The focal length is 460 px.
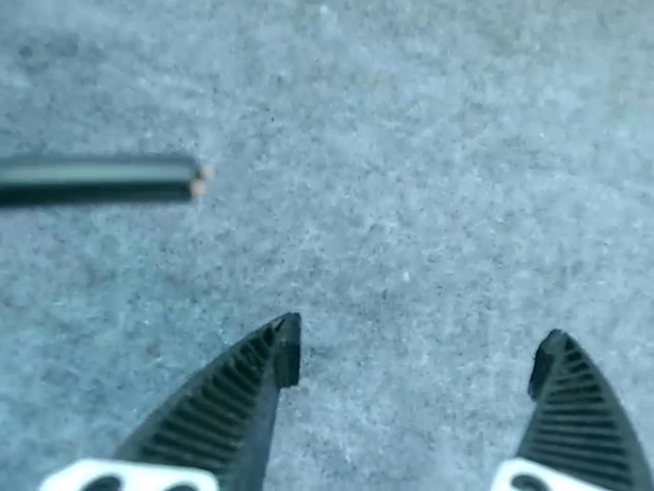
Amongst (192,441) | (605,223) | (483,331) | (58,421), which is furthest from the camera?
(605,223)

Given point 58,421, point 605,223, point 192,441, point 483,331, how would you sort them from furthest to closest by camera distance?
point 605,223 → point 483,331 → point 58,421 → point 192,441

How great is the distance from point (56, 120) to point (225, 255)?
0.076 m

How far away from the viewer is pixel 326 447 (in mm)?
142

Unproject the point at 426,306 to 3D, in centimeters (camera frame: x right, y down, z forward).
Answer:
(3.0, 2.1, 15.9)

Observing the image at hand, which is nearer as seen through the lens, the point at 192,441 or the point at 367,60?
the point at 192,441

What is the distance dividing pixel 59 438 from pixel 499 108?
191 mm

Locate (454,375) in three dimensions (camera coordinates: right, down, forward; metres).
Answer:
(0.038, 0.043, 0.154)

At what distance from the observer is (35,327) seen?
0.458 ft

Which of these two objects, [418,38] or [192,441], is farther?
[418,38]

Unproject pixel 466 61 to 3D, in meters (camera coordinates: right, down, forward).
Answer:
(0.053, -0.077, 0.193)

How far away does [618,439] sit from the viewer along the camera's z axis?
0.277ft

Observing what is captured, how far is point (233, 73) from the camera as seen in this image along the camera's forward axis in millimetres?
176

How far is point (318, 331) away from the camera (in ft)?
0.496

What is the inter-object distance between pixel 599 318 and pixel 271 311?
0.385 ft

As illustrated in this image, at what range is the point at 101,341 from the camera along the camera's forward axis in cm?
14.1

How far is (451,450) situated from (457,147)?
0.356 feet

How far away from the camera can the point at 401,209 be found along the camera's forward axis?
167 millimetres

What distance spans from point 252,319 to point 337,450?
4.8 centimetres

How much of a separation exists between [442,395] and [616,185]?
112 mm

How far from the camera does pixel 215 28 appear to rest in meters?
0.181

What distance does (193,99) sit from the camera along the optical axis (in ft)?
0.559

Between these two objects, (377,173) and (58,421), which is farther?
(377,173)
